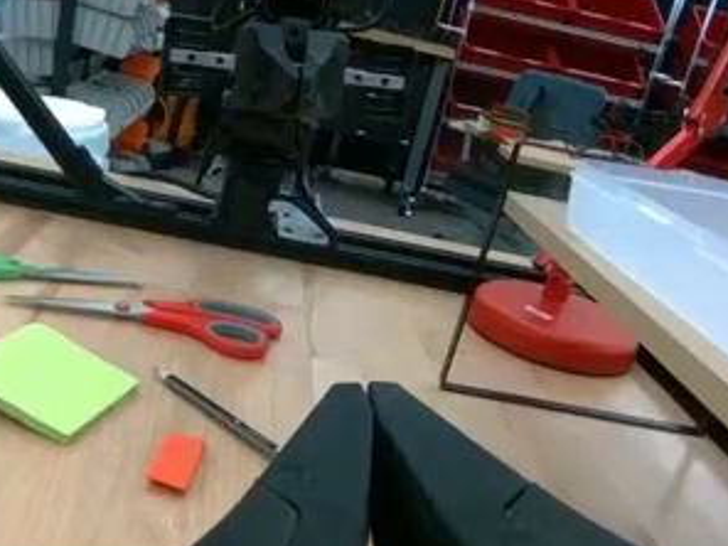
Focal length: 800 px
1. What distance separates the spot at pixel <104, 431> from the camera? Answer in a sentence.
The spot at pixel <104, 431> appears at a camera distance of 41.3cm.
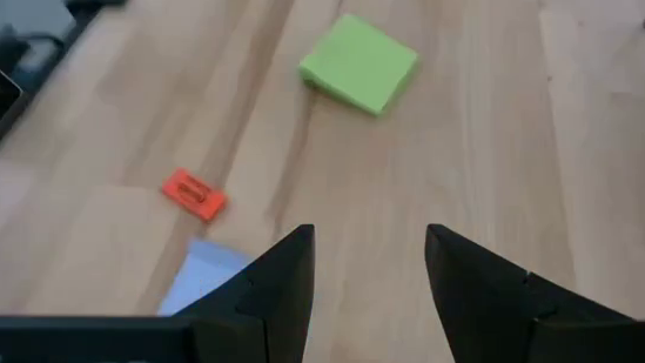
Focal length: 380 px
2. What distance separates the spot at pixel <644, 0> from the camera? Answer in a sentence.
The spot at pixel <644, 0> appears at a camera distance of 35.4cm.
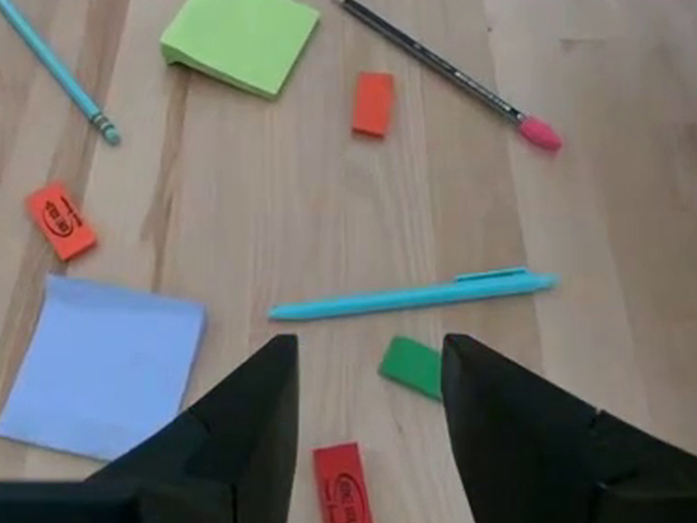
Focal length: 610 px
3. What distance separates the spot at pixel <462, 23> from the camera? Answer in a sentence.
The spot at pixel <462, 23> appears at a camera distance of 39.5cm.
